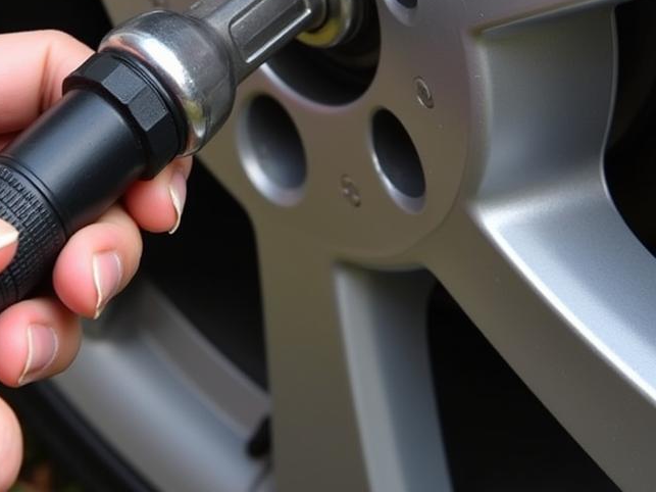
The range from the camera to the black rubber grip seen at (34, 204) is 531 millimetres.
The estimated distance from the metal shaft seen at (240, 22) to pixel (498, 261) is 85 millimetres.
The metal shaft seen at (240, 22) appears at a camera distance of 567 millimetres.
From the viewpoint of this photo, the small hole in wheel face seen at (272, 151) is 635 millimetres away.
From the black rubber grip seen at (34, 204) to the small hole in wheel face seen at (272, 151) it is 121 millimetres.
